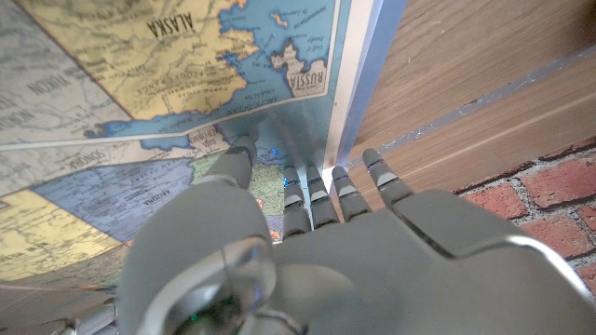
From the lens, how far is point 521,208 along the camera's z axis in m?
0.36

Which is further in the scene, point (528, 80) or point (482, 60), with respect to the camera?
point (528, 80)

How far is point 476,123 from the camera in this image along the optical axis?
0.751 ft

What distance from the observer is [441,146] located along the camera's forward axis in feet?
0.83

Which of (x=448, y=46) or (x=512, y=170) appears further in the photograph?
(x=512, y=170)

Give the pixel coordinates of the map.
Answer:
(141, 84)

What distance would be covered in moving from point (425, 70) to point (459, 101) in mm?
69

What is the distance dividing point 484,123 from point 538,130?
0.12 meters

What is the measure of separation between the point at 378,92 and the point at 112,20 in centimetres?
15.7

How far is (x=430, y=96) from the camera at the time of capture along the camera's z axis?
0.579 feet

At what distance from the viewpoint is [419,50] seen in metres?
0.14

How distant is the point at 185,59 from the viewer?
9.2cm

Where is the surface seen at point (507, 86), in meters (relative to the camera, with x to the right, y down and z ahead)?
(0.196, -0.073, 0.189)

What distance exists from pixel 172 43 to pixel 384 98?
147mm

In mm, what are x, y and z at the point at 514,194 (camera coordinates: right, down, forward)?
(395, 36, 370)

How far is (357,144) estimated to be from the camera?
210mm

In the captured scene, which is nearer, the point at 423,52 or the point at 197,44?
the point at 197,44

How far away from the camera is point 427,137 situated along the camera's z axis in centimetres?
22.9
